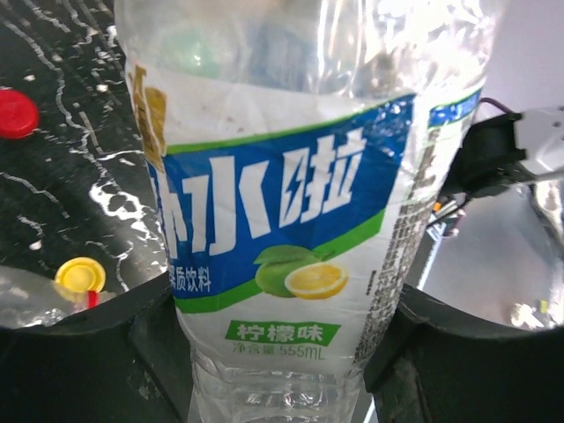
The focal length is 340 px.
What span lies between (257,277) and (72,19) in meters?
0.32

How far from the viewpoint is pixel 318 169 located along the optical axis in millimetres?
60

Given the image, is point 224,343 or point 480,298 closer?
point 224,343

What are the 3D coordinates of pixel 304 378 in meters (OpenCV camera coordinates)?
(0.006, 0.044, 0.093)

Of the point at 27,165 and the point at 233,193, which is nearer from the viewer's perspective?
the point at 233,193

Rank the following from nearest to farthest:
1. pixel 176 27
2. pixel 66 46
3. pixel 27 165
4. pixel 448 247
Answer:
pixel 176 27, pixel 27 165, pixel 66 46, pixel 448 247

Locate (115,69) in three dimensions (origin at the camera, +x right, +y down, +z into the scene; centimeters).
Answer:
(-14.4, -12.5, 29.2)

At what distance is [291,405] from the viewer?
96 mm

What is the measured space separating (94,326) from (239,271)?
31mm

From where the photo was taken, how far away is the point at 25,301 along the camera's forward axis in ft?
0.74

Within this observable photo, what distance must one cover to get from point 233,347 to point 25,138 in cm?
25.4

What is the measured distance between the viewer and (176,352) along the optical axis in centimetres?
9.5

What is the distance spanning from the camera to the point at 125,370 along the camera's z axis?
69 millimetres

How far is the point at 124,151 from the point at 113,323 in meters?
0.25

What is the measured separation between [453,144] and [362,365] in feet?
0.21

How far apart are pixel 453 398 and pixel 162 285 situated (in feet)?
0.25

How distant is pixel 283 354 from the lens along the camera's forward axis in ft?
0.29

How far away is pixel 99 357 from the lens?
0.197ft

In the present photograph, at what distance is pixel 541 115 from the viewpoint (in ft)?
1.19

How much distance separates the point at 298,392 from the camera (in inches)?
3.73

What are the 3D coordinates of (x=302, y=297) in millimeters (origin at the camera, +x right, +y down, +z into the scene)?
(4, 18, 76)

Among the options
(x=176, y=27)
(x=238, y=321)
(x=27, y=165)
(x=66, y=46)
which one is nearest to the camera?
(x=176, y=27)

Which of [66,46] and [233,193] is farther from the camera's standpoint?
[66,46]
